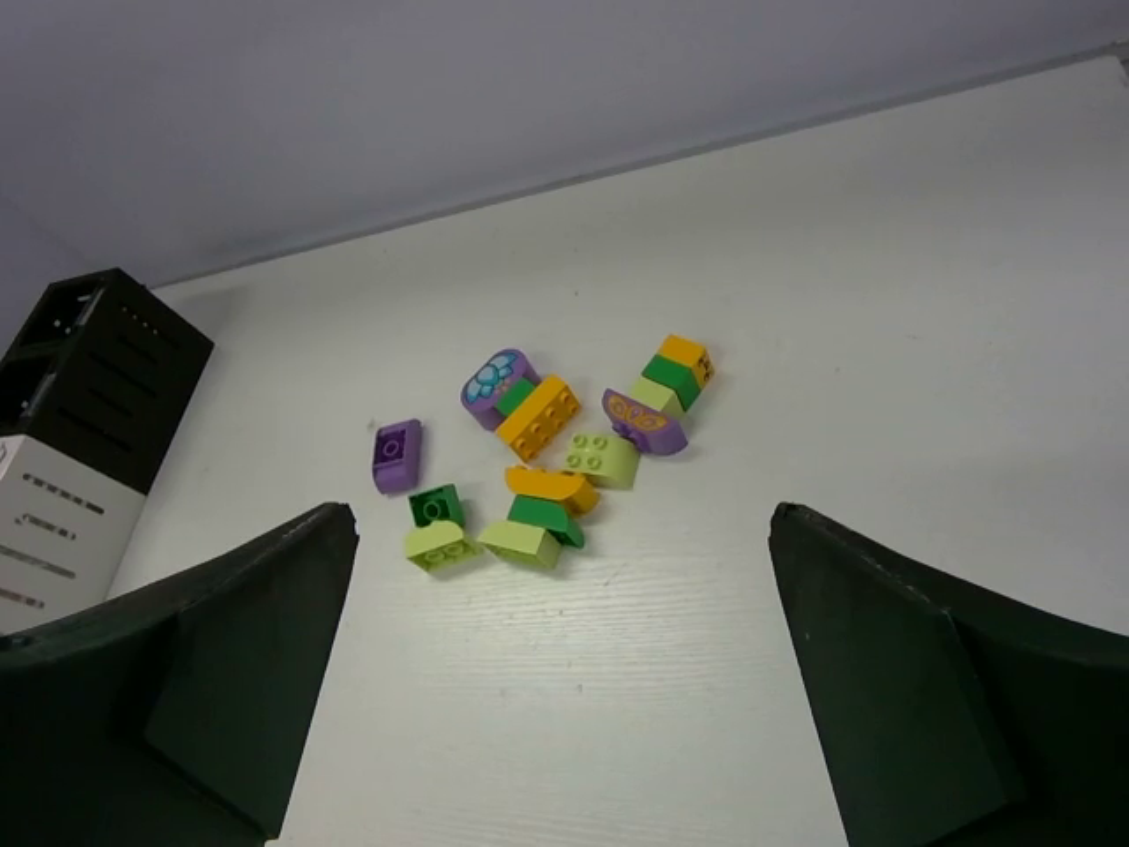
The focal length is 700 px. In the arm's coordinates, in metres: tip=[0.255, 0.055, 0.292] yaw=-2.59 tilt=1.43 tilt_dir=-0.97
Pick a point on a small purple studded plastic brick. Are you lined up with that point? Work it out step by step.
Small purple studded plastic brick: pixel (397, 440)
Going straight down, the gripper lands at: (757, 728)
Error right in the picture ~ -0.258 m
Error up in the picture ~ 0.234 m
Picture right, in the arm's axes = (cos(yaw), sin(yaw)) = (cos(-2.59), sin(-2.59)) = (-0.852, -0.524)
Picture up, in the arm's axes = (-sin(yaw), cos(yaw)) = (0.524, -0.852)
Move = error right * picture right + error up * picture up = -0.258 * (-0.852, -0.524) + 0.234 * (0.524, -0.852) = (0.342, -0.064) m
New position = tip + move = (0.255, 0.055) + (0.342, -0.064) = (0.597, -0.009) m
Length of the move = sqrt(0.342**2 + (-0.064)**2) = 0.348 m
Lined up (within 0.02 m)? 0.348 >= 0.02, so no
